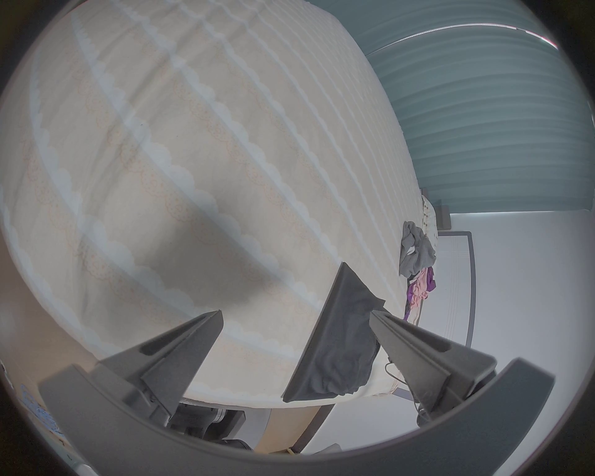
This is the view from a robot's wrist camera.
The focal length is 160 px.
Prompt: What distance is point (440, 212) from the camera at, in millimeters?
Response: The z-distance from the camera to point (440, 212) is 1331 mm.

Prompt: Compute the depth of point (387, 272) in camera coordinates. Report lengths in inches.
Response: Relative to the camera, point (387, 272) sits at a depth of 17.0 in.

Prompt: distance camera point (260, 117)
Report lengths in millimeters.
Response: Point (260, 117) lies at roughly 158 mm from the camera.

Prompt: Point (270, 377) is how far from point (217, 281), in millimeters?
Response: The estimated distance from point (270, 377) to point (217, 281) is 147 mm.

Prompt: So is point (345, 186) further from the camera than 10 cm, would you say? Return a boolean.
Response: True

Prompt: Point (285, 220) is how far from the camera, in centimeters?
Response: From where the picture was taken, point (285, 220) is about 18.5 cm away.

